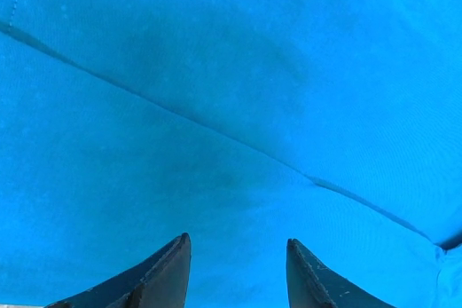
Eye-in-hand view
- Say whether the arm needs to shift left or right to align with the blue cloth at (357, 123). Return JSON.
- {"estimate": "right"}
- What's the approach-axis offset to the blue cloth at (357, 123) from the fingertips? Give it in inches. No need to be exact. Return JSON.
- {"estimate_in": 4}
